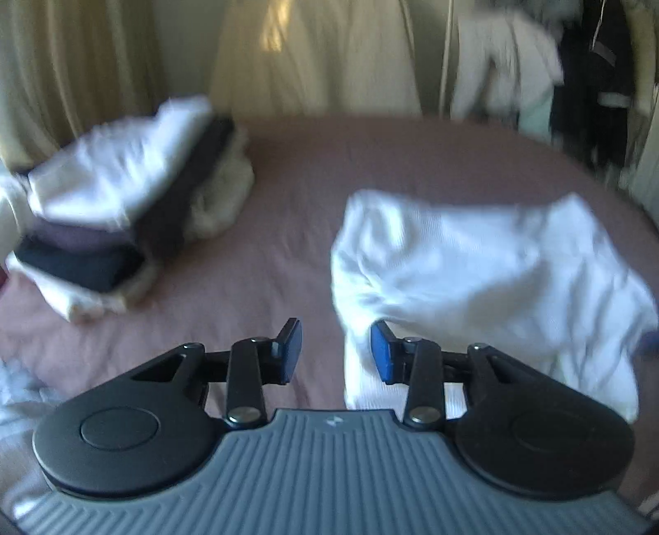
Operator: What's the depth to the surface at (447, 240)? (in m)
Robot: Around 0.382 m.
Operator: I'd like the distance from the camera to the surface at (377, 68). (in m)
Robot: Its depth is about 0.943 m.
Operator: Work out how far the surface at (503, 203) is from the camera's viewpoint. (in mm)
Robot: Somewhere near 527 mm.
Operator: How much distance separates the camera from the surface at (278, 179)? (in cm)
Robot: Somewhere near 55.2 cm.
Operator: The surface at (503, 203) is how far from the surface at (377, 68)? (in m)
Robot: Estimated: 0.724 m.
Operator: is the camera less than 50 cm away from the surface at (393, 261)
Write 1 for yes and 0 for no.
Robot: 1
